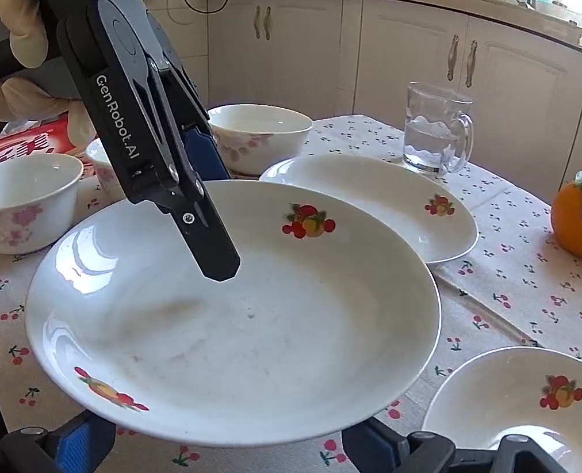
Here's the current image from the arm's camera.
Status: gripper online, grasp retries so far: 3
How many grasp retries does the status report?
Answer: 3 retries
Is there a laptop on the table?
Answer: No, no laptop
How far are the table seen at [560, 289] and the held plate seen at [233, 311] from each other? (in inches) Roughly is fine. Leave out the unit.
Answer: 12
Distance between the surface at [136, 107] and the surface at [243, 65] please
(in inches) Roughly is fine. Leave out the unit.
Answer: 70
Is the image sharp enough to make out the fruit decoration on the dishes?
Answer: Yes, the fruit decoration is clear and in focus.
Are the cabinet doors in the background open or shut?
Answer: Shut
